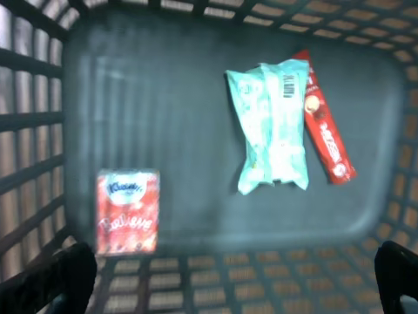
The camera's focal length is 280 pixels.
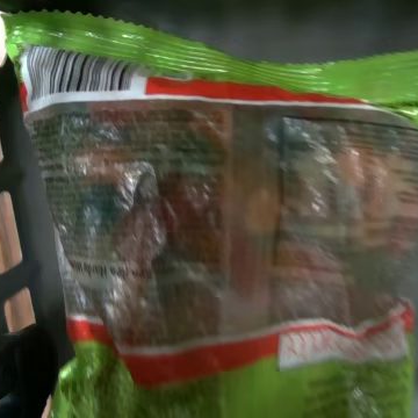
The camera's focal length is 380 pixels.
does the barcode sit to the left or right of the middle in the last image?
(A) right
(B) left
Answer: (B) left
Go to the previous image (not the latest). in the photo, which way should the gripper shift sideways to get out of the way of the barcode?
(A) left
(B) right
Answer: (A) left
